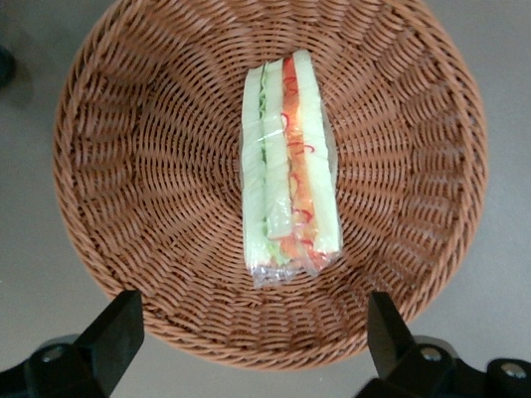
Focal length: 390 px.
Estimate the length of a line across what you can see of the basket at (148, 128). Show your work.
Actual span ≈ 28.9 cm
Edges: (54, 156), (486, 156)
Span in pixels = 486 - 54 = 432 px
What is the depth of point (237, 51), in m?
0.287
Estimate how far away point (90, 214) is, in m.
0.277
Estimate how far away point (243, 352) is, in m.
0.281
